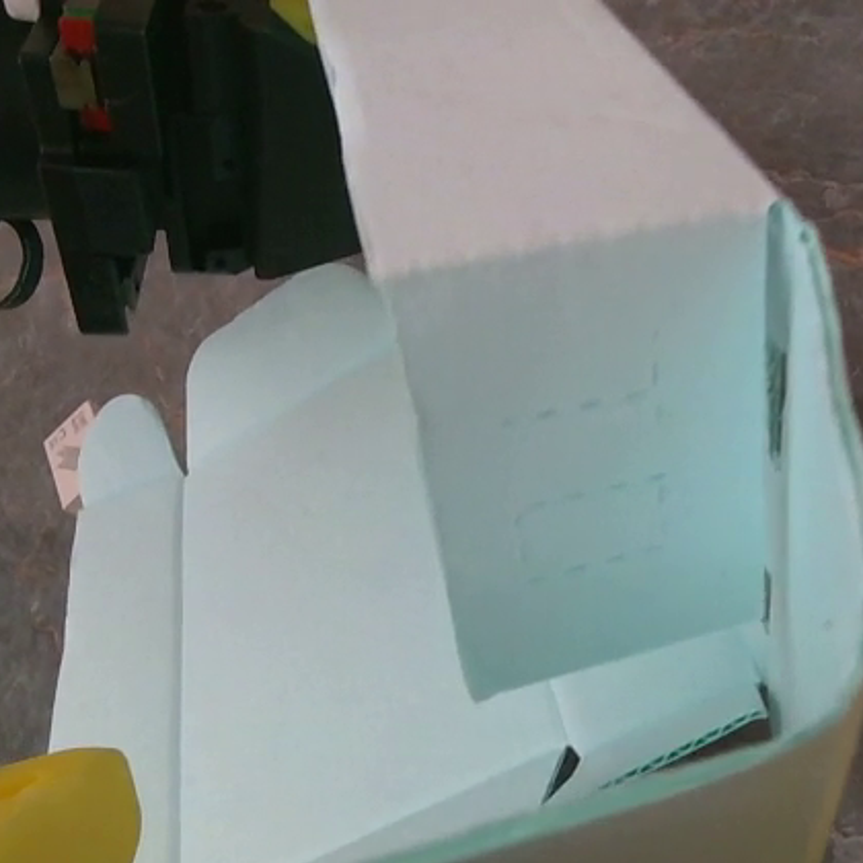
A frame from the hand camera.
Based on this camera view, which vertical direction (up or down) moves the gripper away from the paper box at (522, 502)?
down
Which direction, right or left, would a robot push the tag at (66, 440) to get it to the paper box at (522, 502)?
right
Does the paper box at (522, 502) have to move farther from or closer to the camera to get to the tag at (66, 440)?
farther
